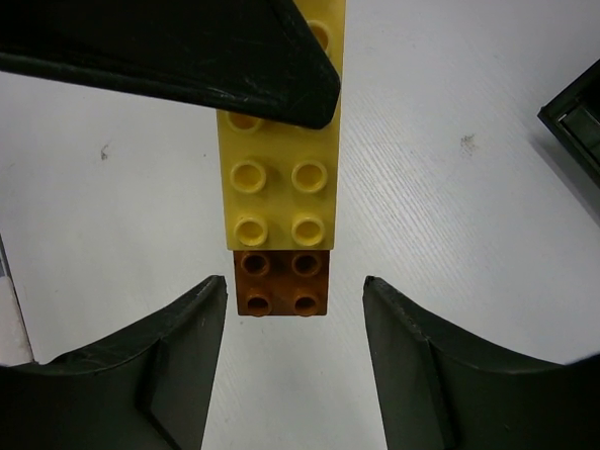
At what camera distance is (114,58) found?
80 mm

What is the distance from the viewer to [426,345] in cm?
8.2

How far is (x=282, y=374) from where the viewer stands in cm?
31.6

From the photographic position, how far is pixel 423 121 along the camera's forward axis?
355 mm

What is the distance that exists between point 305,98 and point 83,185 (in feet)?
1.272

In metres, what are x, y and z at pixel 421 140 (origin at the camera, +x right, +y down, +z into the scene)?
(0.106, -0.074, 0.351)

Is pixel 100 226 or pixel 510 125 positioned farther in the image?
pixel 100 226

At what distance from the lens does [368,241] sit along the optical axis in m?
0.334

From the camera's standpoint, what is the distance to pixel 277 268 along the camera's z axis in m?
0.122

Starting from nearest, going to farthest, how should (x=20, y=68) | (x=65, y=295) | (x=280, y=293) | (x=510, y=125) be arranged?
(x=20, y=68) → (x=280, y=293) → (x=510, y=125) → (x=65, y=295)

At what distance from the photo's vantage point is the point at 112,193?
0.396m

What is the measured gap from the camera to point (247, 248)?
112mm

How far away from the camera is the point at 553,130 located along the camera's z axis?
0.304m

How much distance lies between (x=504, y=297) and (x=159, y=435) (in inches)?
11.38

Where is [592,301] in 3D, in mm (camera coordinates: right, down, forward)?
(214, 56, 291)

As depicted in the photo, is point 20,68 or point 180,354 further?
point 180,354

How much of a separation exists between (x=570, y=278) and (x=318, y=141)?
0.937 ft

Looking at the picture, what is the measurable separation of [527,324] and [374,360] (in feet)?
0.733

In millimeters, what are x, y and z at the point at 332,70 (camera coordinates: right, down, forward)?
(7, -34, 89)

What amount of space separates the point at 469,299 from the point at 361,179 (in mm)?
131

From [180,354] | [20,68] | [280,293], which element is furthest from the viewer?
[280,293]

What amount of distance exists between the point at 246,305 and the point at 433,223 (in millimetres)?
241

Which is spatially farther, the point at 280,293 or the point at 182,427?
the point at 280,293
